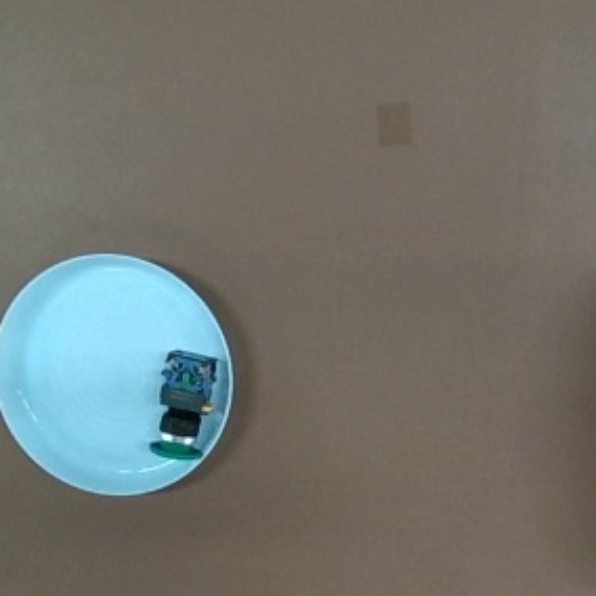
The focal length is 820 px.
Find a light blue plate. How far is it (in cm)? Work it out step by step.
Location: (91, 330)
Edges: (113, 254), (113, 494)
Size in pixels = 494 - 254 = 240 px
True size ≈ 18.3 cm
Distance = focal length · true size / size in pixels = 820 · 18.3 / 240 = 62.5 cm
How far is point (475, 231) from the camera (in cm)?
59.5
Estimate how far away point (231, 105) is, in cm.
58.8
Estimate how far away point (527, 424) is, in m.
0.618
